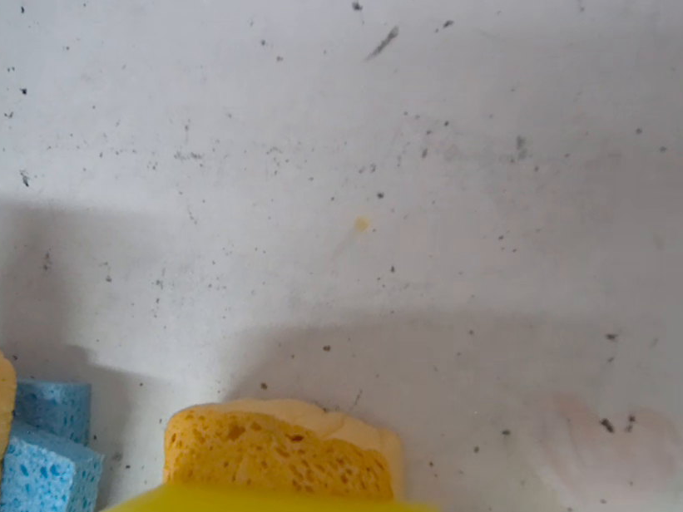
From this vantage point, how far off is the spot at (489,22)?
Approximately 6.7 inches
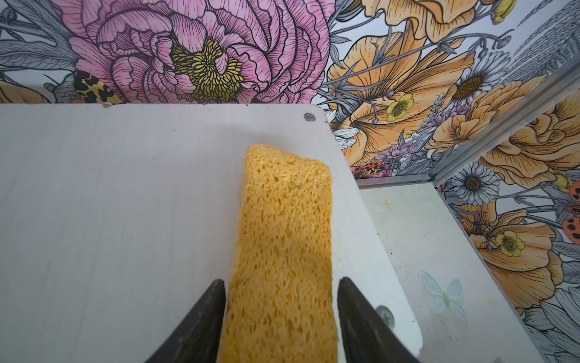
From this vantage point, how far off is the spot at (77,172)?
Approximately 5.3 inches
